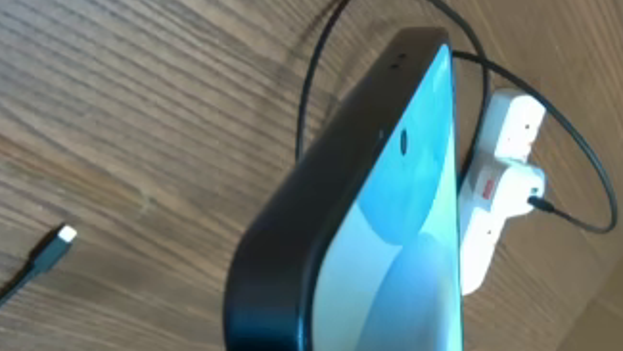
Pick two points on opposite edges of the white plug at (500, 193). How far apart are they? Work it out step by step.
Actual size ≈ 19.9 cm
Endpoints: (468, 292), (532, 99)
Size in the image = √((532 − 468)² + (292 − 99)²) = 203 px
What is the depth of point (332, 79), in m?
0.427
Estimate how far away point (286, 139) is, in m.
0.425
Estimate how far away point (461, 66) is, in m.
0.510
